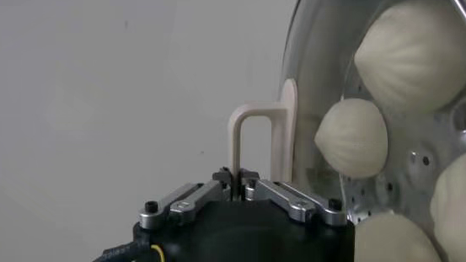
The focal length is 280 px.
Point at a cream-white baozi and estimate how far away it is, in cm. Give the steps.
Position in the image: (350, 137)
Endpoints: (350, 98), (350, 176)
Size in the image = 176 − 98 = 78 px
Actual size ≈ 7.3 cm
Depth = focal length × actual size ÷ size in the image = 280 × 7.3 ÷ 78 = 26.2 cm
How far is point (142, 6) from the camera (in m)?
0.483
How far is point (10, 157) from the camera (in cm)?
52.4
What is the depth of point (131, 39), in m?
0.489
